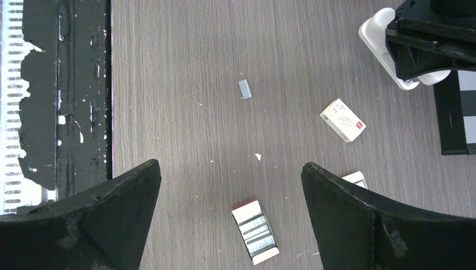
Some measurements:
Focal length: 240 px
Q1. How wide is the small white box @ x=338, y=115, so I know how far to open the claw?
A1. Around 0.034 m, I'd say.

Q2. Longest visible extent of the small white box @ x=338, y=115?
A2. It's about 0.056 m long.

